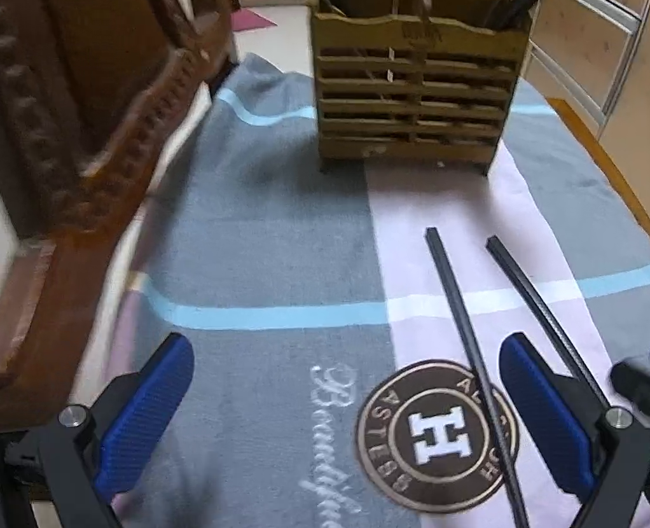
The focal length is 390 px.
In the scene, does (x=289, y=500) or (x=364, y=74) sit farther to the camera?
(x=364, y=74)

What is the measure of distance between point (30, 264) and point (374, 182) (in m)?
0.23

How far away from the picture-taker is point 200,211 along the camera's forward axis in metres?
0.27

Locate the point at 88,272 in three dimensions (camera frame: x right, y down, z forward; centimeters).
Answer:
(-10.1, 0.6, 14.5)

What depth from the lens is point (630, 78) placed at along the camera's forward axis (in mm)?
540

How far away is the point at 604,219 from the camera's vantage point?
0.25 m

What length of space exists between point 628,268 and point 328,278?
215mm

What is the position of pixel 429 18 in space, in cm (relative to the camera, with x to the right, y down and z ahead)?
(6.1, -14.4, 19.2)

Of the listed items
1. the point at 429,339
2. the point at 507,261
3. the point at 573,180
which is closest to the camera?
the point at 429,339

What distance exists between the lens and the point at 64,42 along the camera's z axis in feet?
0.40

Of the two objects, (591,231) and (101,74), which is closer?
(101,74)

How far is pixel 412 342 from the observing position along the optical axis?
208 mm

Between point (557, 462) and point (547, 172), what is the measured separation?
0.28m

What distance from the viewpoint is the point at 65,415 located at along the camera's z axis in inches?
2.67

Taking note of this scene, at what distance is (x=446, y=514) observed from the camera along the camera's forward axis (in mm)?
150

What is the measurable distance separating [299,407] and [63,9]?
222mm

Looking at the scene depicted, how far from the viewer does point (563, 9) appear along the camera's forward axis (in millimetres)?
691

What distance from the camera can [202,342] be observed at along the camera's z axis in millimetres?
211

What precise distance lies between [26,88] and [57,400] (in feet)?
0.39

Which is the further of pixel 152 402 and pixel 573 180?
pixel 573 180

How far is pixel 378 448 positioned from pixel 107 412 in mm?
136

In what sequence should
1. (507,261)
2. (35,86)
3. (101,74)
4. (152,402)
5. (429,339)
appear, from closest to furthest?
(152,402)
(35,86)
(101,74)
(429,339)
(507,261)

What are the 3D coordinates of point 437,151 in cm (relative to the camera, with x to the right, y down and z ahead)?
(8.4, -8.4, 27.5)
